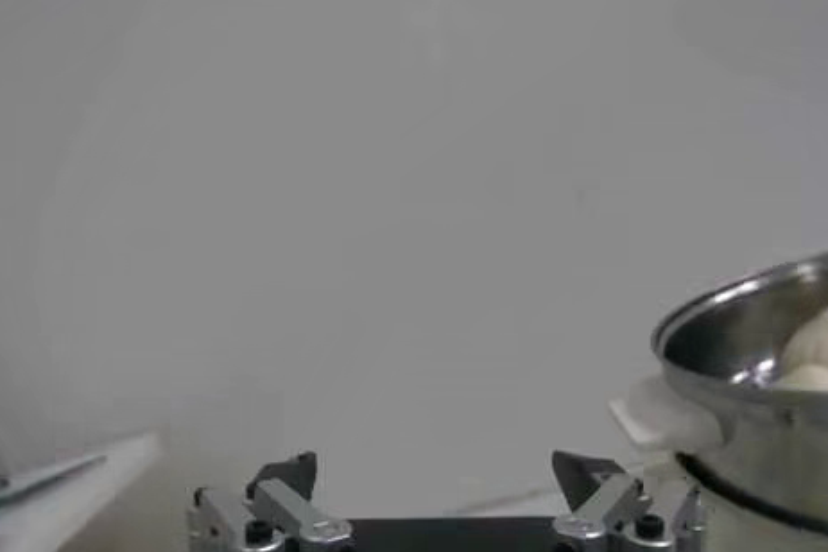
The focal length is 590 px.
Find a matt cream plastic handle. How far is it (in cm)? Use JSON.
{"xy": [664, 423], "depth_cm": 33.8}
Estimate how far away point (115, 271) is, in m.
0.70
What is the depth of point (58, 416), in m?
0.73
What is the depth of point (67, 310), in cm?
71.1
